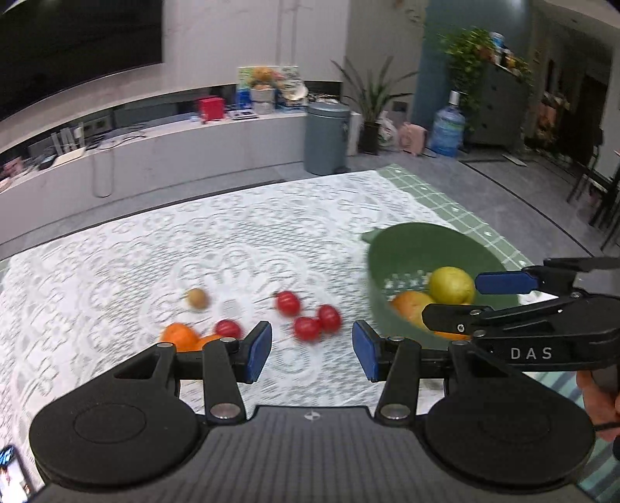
Hey, which is nearer the camera, point column 303, row 383 or the pear located at column 451, row 284? The closer one is point column 303, row 383.
distance camera the apple located at column 410, row 305
Roughly is fine. The apple located at column 410, row 305 sits about 0.29 m away.
Say the depth of the tomatoes located at column 307, row 329. Roughly is fine. It's about 0.31 m away.
distance camera point column 178, row 95
Roughly is fine. Somewhere near 1.40 m.
Pick the nearer of point column 427, row 243 and point column 275, row 249. Point column 427, row 243 is in front.
